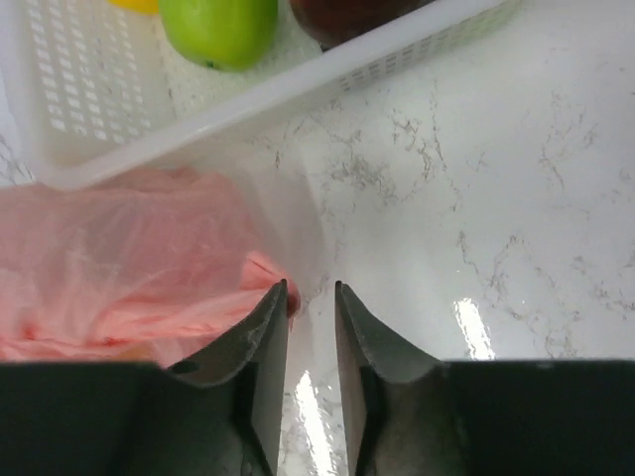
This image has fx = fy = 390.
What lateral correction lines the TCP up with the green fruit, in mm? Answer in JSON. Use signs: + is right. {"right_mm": -60}
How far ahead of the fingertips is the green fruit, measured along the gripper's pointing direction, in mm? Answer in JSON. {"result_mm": 177}
